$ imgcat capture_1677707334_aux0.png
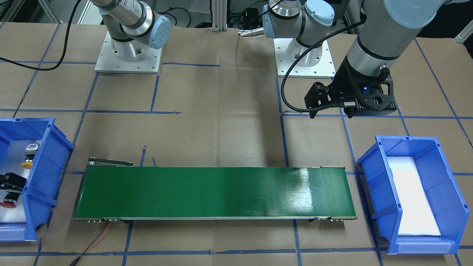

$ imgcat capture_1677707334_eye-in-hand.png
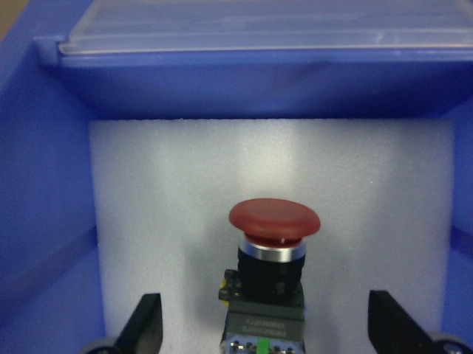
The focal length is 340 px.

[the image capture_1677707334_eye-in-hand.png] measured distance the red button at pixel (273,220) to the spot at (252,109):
2.1 inches
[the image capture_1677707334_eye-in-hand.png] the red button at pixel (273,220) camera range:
5.6 inches
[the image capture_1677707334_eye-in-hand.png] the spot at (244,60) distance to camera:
5.0 inches
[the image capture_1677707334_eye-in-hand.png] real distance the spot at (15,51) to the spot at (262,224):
4.4 inches
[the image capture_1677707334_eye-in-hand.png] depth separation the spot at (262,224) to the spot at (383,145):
0.9 inches
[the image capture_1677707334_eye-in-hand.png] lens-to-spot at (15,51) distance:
4.7 inches
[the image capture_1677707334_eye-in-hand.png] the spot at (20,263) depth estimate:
4.7 inches
